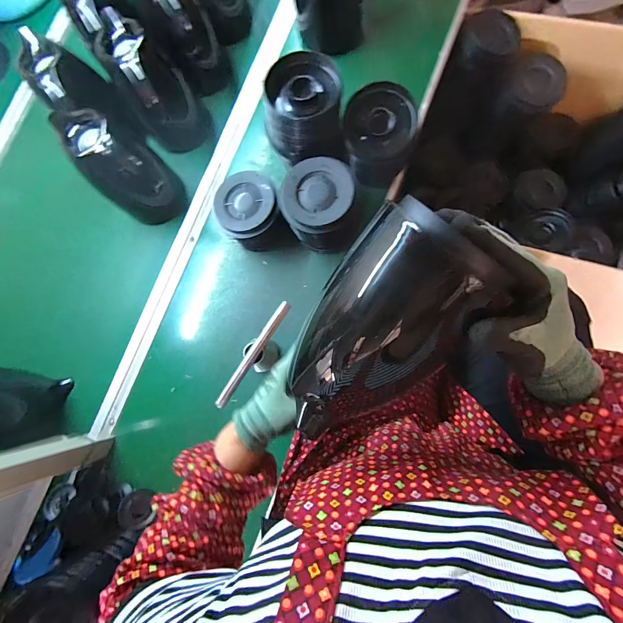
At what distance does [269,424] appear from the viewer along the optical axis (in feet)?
1.246

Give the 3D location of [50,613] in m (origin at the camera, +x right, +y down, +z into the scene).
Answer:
(-0.329, 0.380, 0.425)

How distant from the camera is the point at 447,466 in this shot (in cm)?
32.3

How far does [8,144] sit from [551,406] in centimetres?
110.4

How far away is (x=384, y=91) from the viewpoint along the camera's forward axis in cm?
55.4

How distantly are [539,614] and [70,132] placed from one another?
77.2cm

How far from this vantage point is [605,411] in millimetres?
261

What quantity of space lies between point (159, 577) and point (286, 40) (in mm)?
913

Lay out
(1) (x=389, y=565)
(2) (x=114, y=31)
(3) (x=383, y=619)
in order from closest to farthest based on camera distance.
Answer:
(3) (x=383, y=619)
(1) (x=389, y=565)
(2) (x=114, y=31)

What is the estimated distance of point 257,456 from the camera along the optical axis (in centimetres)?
40.0

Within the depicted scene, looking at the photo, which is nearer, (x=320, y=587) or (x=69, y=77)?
(x=320, y=587)

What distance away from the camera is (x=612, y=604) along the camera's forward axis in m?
0.198

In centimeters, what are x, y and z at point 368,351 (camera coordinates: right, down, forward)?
(5.1, 3.6, 30.3)

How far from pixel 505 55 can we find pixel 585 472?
79.0cm

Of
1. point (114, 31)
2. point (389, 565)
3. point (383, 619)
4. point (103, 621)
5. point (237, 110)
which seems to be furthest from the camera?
point (237, 110)

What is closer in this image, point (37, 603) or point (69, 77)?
point (37, 603)

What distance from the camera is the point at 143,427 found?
0.626 metres

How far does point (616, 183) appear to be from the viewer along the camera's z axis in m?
0.748

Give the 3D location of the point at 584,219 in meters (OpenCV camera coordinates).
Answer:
(0.653, -0.221, 0.808)

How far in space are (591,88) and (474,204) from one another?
34.9 cm

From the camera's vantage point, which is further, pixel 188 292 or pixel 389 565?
pixel 188 292

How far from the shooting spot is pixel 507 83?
0.725 metres

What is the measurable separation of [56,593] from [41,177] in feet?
2.496
